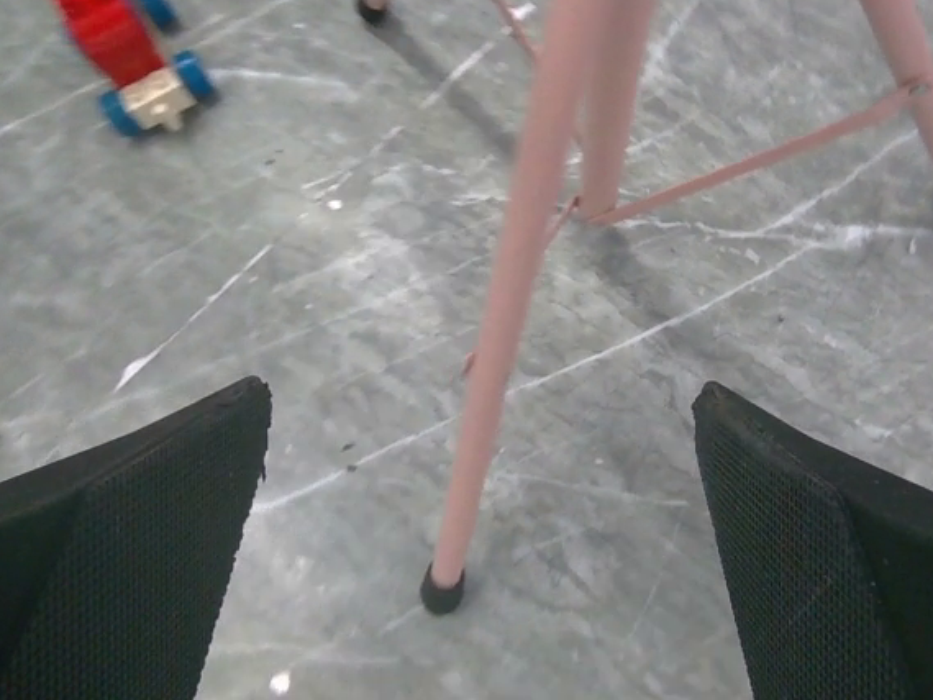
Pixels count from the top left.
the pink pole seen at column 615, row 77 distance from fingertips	0.14 meters
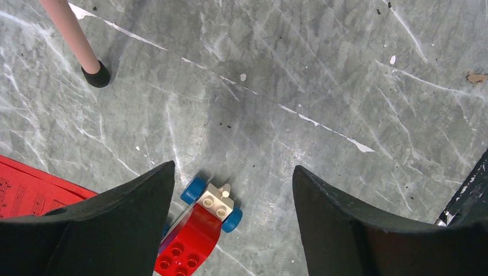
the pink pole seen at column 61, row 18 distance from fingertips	0.14 meters
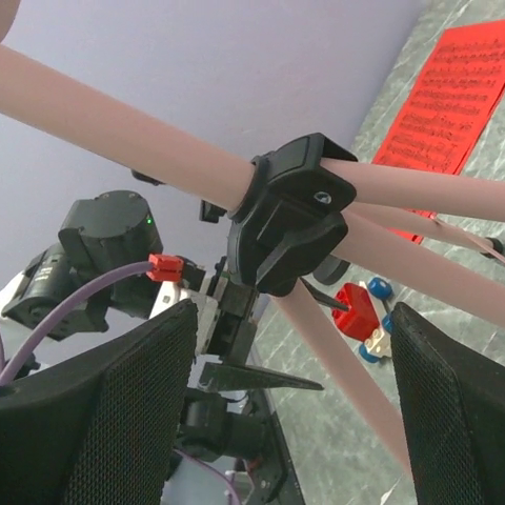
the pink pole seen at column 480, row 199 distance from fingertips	0.07 meters
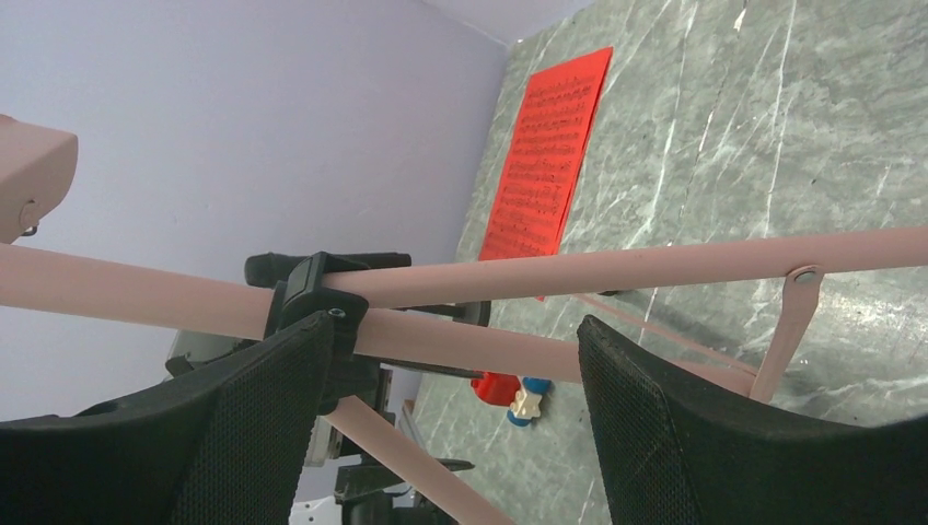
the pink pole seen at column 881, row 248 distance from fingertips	0.14 meters
